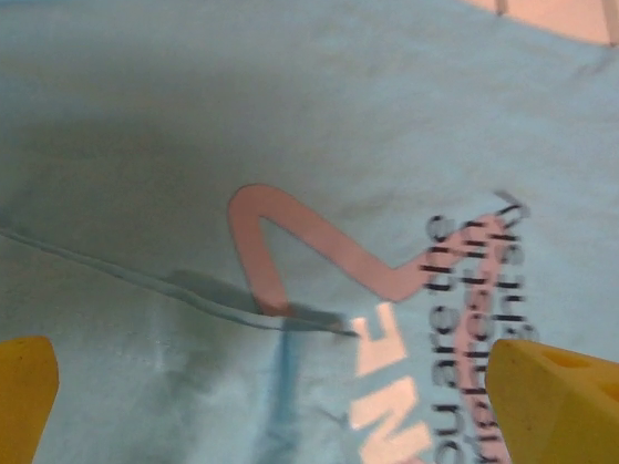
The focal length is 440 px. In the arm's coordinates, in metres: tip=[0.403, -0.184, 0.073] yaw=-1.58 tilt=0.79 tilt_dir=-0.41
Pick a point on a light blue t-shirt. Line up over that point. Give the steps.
Light blue t-shirt: at (189, 99)
Where the gripper would land: (199, 342)
Offset right in the picture: about -0.009 m
Offset up in the picture: about 0.092 m
Picture right, in the arm's axes = (cos(yaw), sin(yaw)) = (cos(-1.58), sin(-1.58)) = (-0.009, -1.000)
Picture up, in the arm's axes = (-sin(yaw), cos(yaw)) = (1.000, -0.009)
Move = offset right * picture right + offset up * picture up = -0.009 * (-0.009, -1.000) + 0.092 * (1.000, -0.009) = (0.092, 0.008) m
Goal = tip + move = (0.403, -0.184) + (0.092, 0.008) = (0.495, -0.176) m
Length of the move = sqrt(0.092^2 + 0.008^2) = 0.092 m
Lined up before the move (within 0.02 m)? 0.092 >= 0.02, so no
